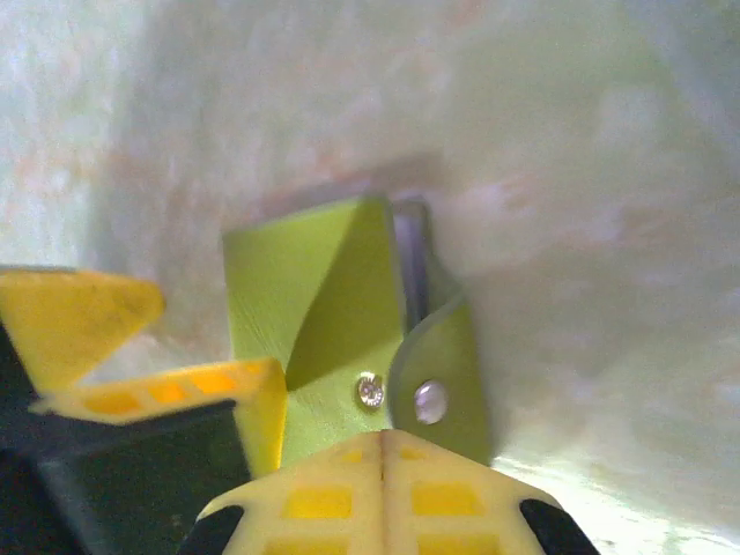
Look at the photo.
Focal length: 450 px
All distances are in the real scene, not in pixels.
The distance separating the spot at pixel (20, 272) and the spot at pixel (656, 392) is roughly 0.222 meters.
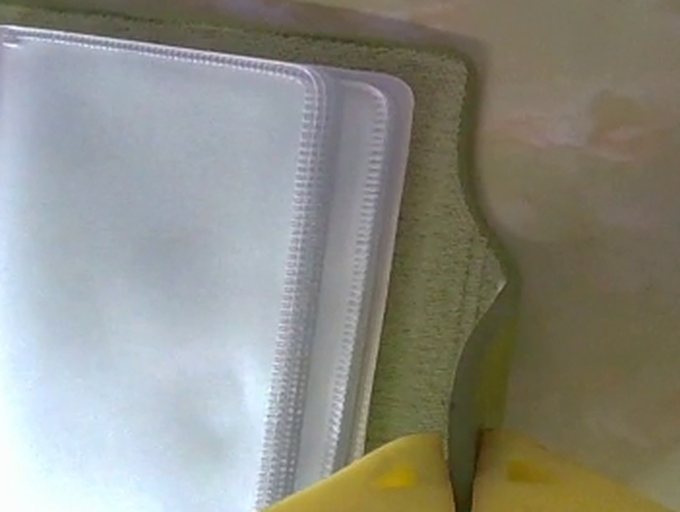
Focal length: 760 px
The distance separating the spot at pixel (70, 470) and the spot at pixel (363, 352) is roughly 0.050 meters.
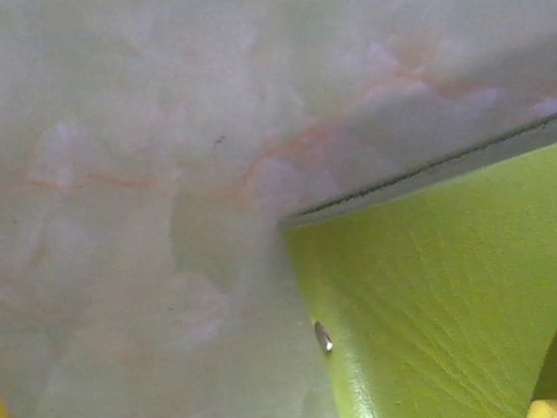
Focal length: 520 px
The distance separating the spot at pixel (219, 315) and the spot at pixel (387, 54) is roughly 0.063 meters.
